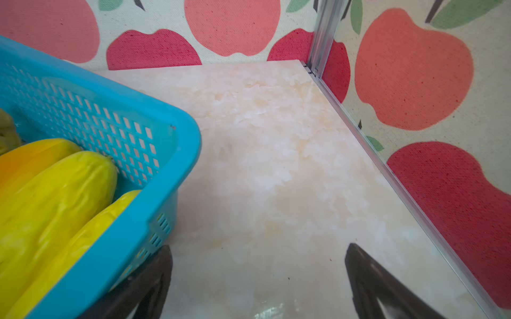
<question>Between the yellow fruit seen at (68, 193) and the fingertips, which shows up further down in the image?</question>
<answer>the fingertips</answer>
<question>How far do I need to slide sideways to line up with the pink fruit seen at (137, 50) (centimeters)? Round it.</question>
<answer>left 24 centimeters</answer>
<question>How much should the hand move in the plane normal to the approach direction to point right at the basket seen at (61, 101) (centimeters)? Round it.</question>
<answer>left 18 centimeters, up 5 centimeters</answer>
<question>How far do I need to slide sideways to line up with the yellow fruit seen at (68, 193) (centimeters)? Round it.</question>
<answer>left 13 centimeters</answer>
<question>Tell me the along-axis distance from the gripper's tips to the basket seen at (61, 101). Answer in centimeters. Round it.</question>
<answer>10 centimeters</answer>
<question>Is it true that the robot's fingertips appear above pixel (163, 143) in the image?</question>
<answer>no</answer>
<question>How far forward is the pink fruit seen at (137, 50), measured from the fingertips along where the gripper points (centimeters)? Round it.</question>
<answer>35 centimeters</answer>
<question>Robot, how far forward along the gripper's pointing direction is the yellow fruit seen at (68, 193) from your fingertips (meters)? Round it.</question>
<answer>0.04 meters</answer>
